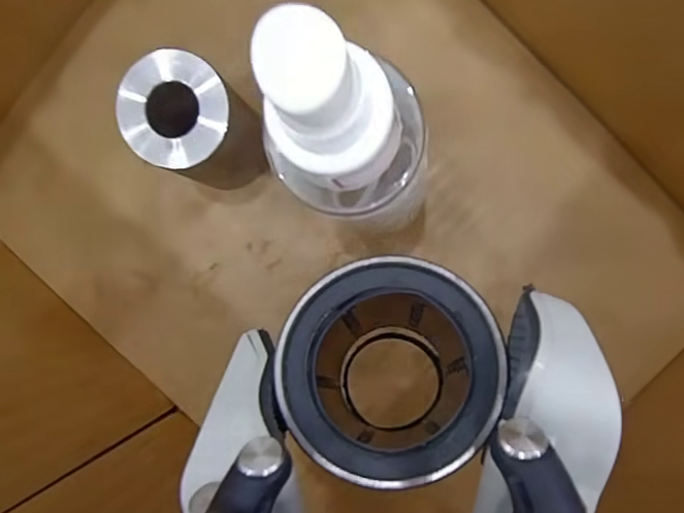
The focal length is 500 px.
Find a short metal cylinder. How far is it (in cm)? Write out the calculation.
Location: (206, 118)
Opposite edges: (172, 49), (172, 170)
Apparent size = 170 − 49 = 121 px
True size ≈ 3.9 cm
Depth = focal length × true size ÷ apparent size = 500 × 3.9 ÷ 121 = 16.1 cm
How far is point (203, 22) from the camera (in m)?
0.202
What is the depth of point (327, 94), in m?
0.074
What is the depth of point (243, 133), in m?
0.180
